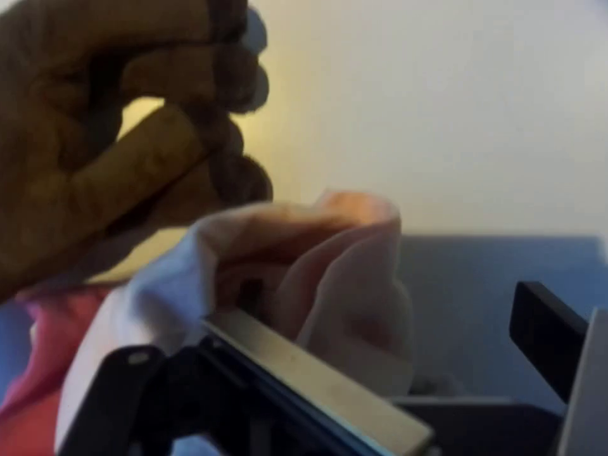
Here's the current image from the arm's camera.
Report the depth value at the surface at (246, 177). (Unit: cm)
20.9 centimeters

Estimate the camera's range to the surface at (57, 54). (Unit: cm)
16.8 centimeters

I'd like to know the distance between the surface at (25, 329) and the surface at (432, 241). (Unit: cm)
20.1 centimeters

